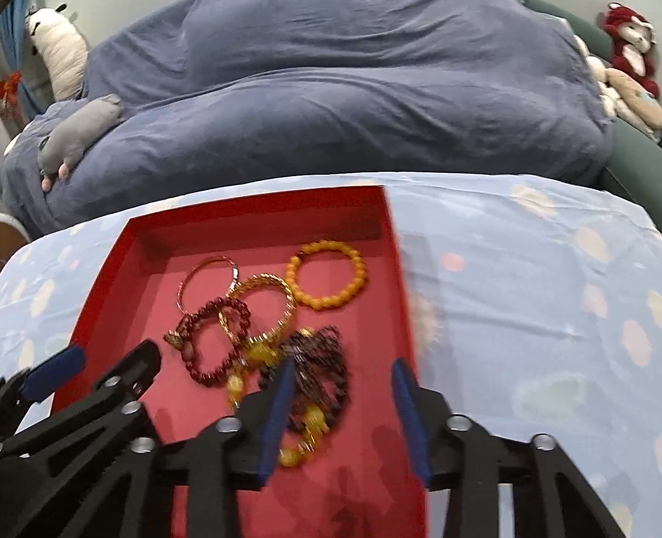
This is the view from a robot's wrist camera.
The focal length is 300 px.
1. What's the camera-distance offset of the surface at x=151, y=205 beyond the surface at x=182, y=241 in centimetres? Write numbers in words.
Nine centimetres.
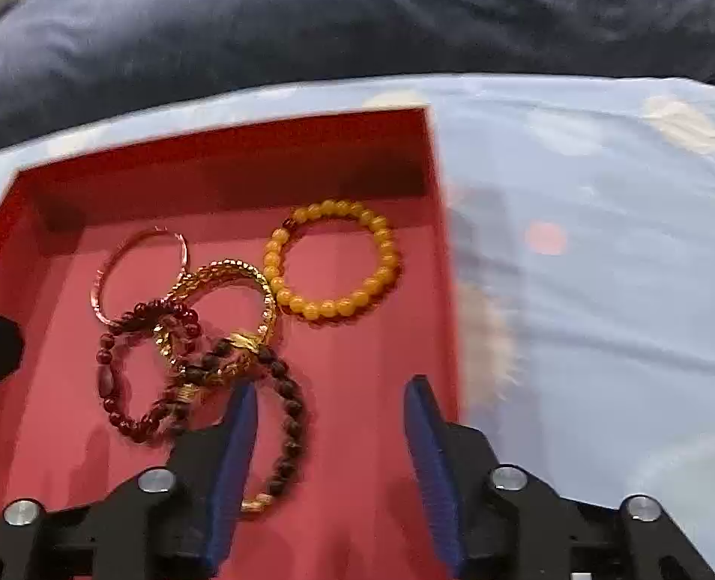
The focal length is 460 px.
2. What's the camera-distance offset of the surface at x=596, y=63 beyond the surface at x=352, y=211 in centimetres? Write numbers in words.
Thirty-nine centimetres.
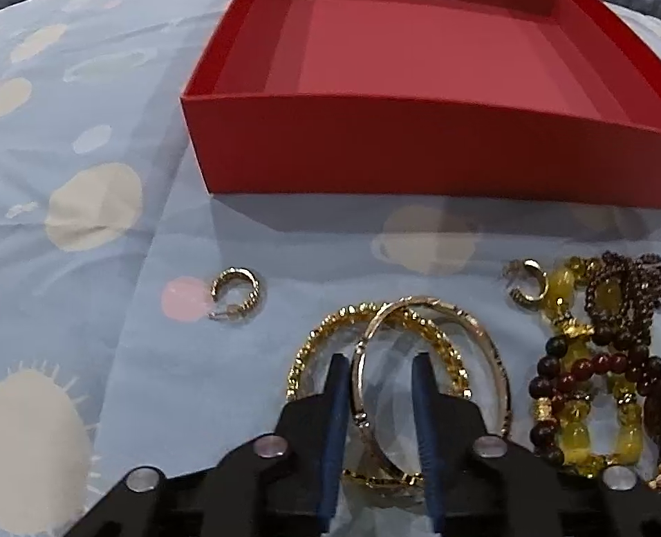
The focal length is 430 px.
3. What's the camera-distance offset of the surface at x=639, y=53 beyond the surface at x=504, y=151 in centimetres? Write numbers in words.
Four centimetres.
